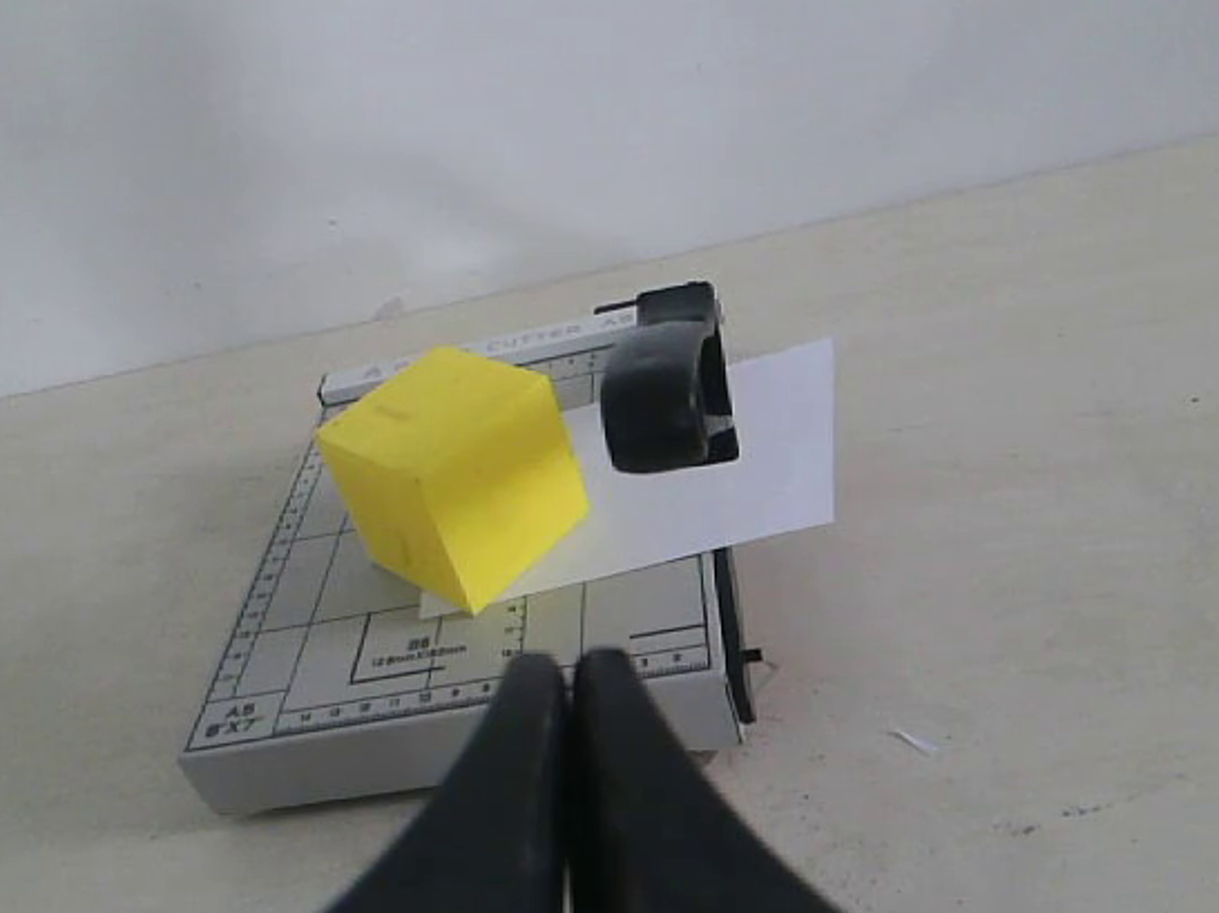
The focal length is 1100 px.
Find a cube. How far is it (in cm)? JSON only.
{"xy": [454, 469], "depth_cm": 35.0}
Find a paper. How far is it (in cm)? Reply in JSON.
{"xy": [648, 521], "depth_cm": 38.8}
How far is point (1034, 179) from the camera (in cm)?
60.4
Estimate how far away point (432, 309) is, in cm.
67.4
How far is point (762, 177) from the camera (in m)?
0.610
